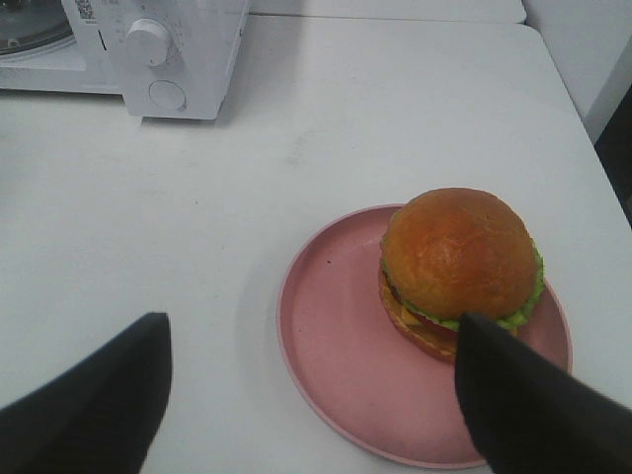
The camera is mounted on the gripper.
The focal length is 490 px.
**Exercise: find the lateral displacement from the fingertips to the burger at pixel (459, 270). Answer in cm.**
8.9 cm to the right, more or less.

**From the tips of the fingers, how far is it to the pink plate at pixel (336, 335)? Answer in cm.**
The gap is 25.7 cm.

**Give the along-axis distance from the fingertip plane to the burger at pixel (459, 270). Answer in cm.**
16.1 cm along the approach axis.

